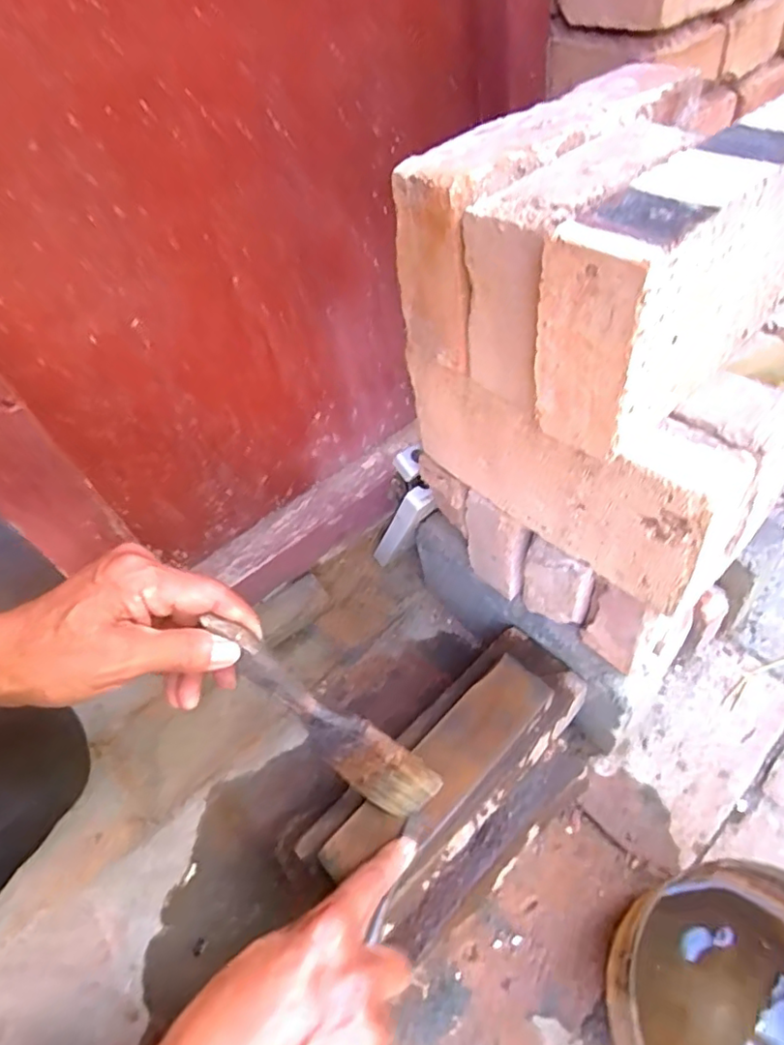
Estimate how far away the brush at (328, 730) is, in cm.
38.1
